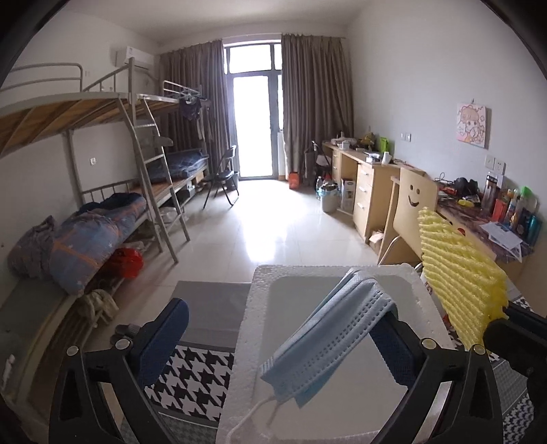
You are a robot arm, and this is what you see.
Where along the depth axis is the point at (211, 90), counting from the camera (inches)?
It's about 105.5 in away.

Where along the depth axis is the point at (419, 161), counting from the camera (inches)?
It's about 59.4 in away.

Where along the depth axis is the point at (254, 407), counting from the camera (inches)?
It's about 3.7 in away.

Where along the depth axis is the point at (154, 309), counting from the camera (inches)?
It's about 47.0 in away.

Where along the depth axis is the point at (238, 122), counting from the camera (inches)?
It's about 124.2 in away.

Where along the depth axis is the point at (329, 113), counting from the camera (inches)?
It's about 115.8 in away.

